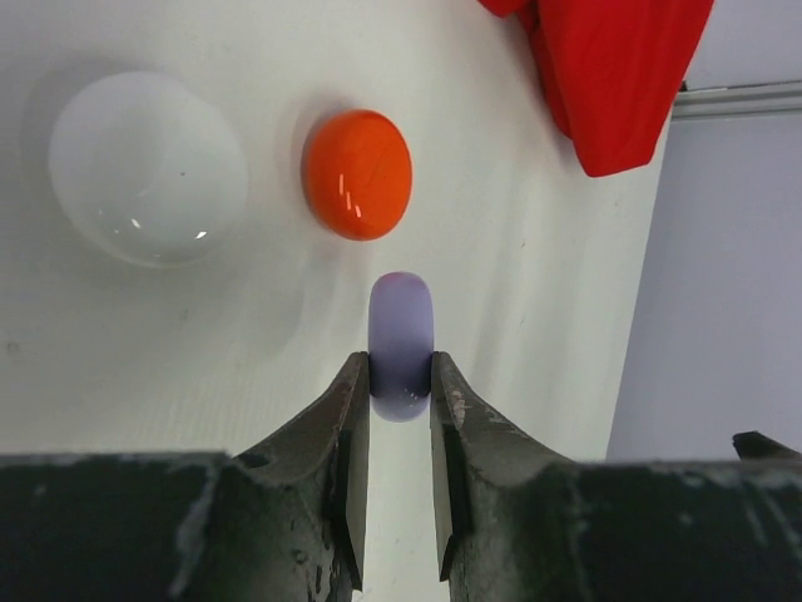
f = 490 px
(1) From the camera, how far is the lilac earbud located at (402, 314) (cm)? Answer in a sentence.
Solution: Relative to the camera, the lilac earbud located at (402, 314) sits at a depth of 14.2 cm.
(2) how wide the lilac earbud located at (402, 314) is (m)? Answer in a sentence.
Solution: To grasp the lilac earbud located at (402, 314), the gripper must open about 0.018 m.
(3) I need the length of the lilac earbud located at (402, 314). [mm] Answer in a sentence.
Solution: The length of the lilac earbud located at (402, 314) is about 44 mm.
